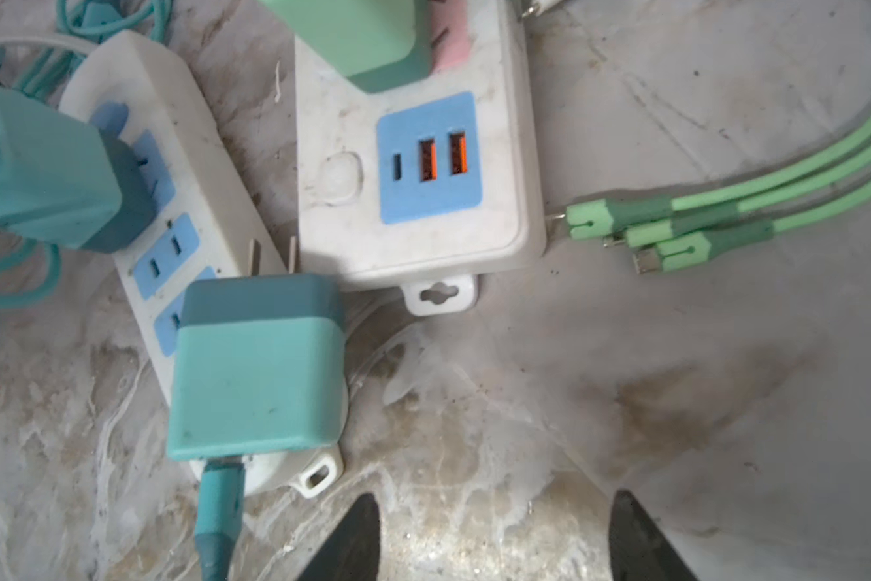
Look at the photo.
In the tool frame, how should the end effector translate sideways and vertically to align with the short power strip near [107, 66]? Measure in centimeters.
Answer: 16.9 cm left; 7.5 cm up
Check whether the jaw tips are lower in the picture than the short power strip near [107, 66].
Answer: yes
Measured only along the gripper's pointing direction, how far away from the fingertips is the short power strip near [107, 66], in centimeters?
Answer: approximately 14.2 cm
